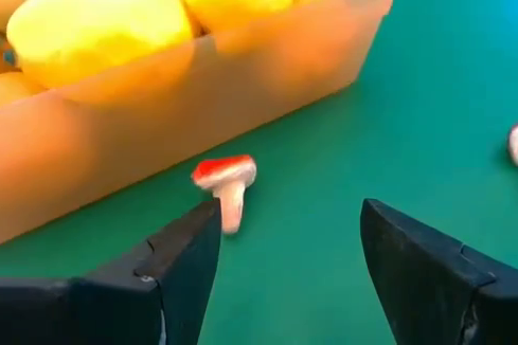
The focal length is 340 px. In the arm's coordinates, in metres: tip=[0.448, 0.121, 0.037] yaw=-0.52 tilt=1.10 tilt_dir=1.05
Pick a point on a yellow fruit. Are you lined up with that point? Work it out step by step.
Yellow fruit: pixel (104, 18)
Spot straight below the gripper: (277, 274)
Error right in the image ≈ -0.062 m
Error up in the image ≈ 0.056 m
Image right, in the arm's axes = (cos(yaw), sin(yaw)) = (cos(-0.52), sin(-0.52)) = (0.868, -0.497)
Image up, in the arm's axes = (-sin(yaw), cos(yaw)) = (0.497, 0.868)
Move = error right × image right + error up × image up = -0.062 × (0.868, -0.497) + 0.056 × (0.497, 0.868) = (-0.026, 0.079) m
New position = tip + move = (0.448, 0.121) + (-0.026, 0.079) = (0.422, 0.200) m
Distance to move = √((-0.026)² + 0.079²) = 0.083 m
Lined up (within 0.02 m)? 0.083 ≥ 0.02, so no
